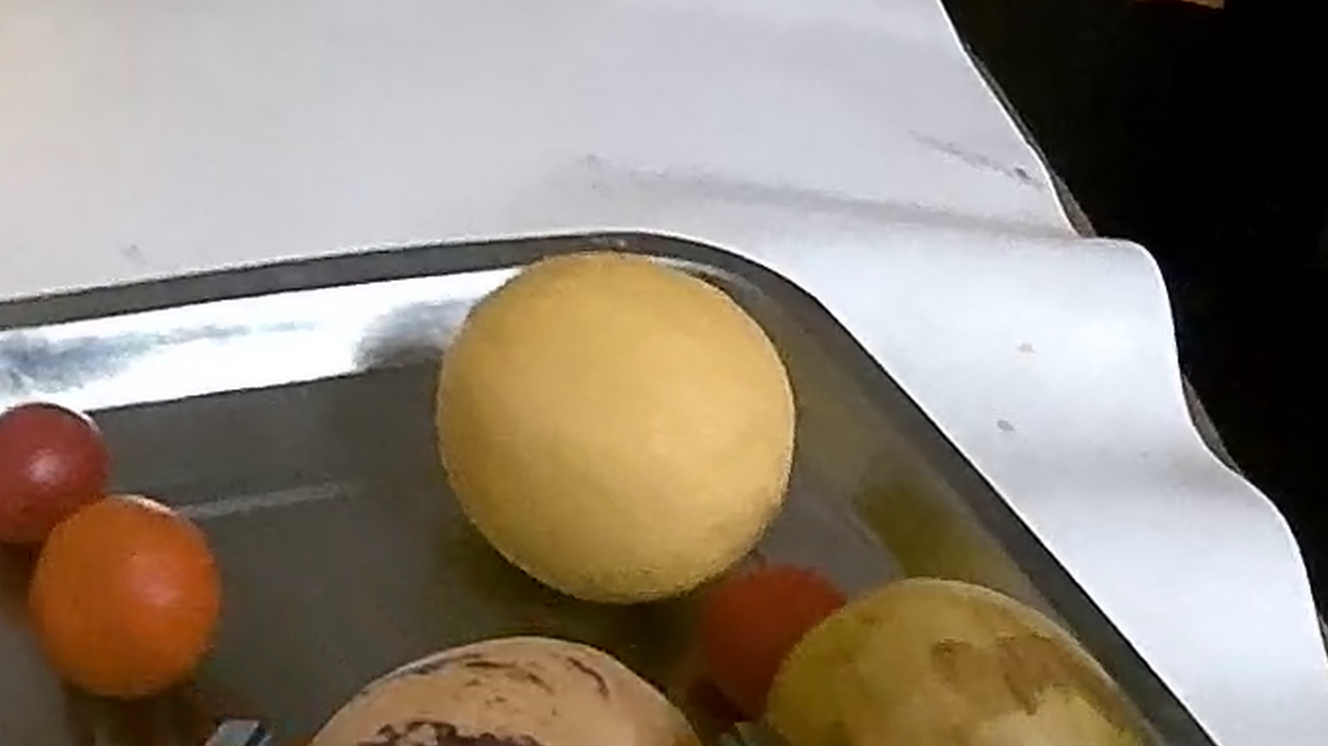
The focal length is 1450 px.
Q1. If this image were a map with north pointing down, which of the blotchy yellow fruit seen at x=960, y=729 or the round yellow fruit seen at x=612, y=429 would lie further north?
A1. The blotchy yellow fruit.

Q2. A curtain is raised over the photo from its bottom edge. Which of the round yellow fruit seen at x=612, y=429 or the blotchy yellow fruit seen at x=960, y=729 gets covered first?
A2. The blotchy yellow fruit.

Q3. Which direction should a lid resting on the blotchy yellow fruit seen at x=960, y=729 be shifted in the image to cover the round yellow fruit seen at x=612, y=429 instead, left or right?
A3. Left.

Q4. Is a leftward move in the image the correct choice for getting from the round yellow fruit seen at x=612, y=429 to the blotchy yellow fruit seen at x=960, y=729?
A4. No.

